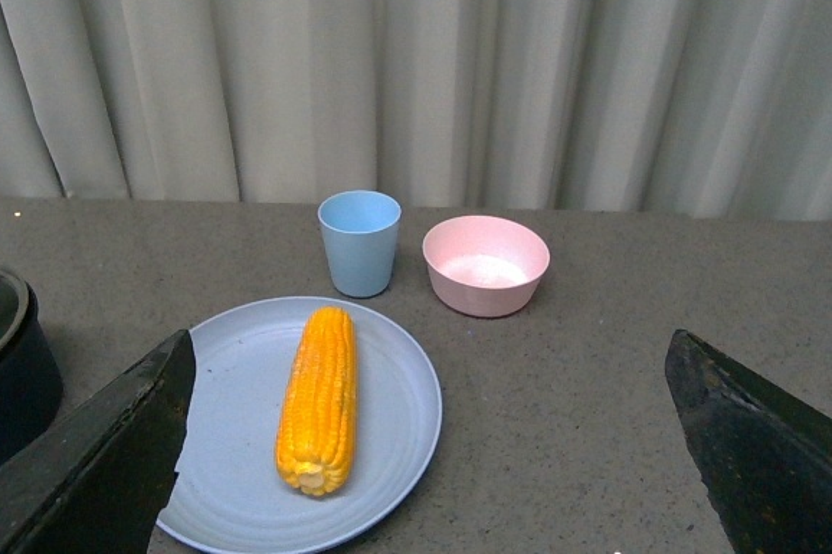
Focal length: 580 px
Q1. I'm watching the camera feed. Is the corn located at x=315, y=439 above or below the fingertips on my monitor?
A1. The corn located at x=315, y=439 appears below the fingertips in the picture.

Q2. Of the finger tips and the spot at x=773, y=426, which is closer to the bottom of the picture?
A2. The spot at x=773, y=426 is closer to the bottom edge than the finger tips.

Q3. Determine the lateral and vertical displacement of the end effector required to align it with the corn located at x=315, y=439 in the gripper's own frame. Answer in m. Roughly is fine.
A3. Go 0.04 metres to the left and 0.23 metres down.

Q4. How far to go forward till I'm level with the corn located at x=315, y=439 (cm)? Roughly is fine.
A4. Looks like 16 centimetres.

